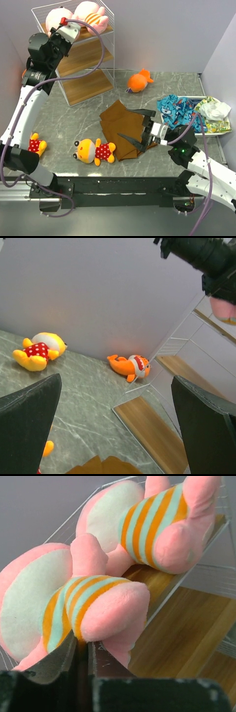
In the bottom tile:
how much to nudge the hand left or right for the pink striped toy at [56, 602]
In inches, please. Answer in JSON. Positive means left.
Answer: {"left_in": 0.8}
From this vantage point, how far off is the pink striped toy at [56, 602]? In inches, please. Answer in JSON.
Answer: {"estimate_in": 6.1}
